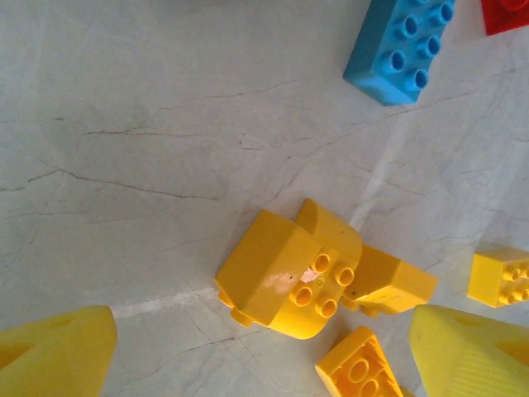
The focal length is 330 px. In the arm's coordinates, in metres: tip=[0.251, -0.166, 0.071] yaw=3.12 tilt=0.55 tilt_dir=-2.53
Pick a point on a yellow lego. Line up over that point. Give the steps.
Yellow lego: pixel (277, 277)
Where the gripper would land: (206, 265)
Gap right in the picture ≈ 0.017 m
Gap up in the picture ≈ 0.002 m
Picture right, in the arm's axes = (cos(yaw), sin(yaw)) = (cos(3.12), sin(3.12)) = (-1.000, 0.022)
Picture up, in the arm's axes = (-sin(yaw), cos(yaw)) = (-0.022, -1.000)
Move = gap right × picture right + gap up × picture up = 0.017 × (-1.000, 0.022) + 0.002 × (-0.022, -1.000) = (-0.017, -0.002) m
Target = tip + move = (0.251, -0.166) + (-0.017, -0.002) = (0.234, -0.168) m
Length of the move = √((-0.017)² + (-0.002)²) = 0.017 m
Lined up to begin with (within 0.02 m)? 0.017 < 0.02, so yes
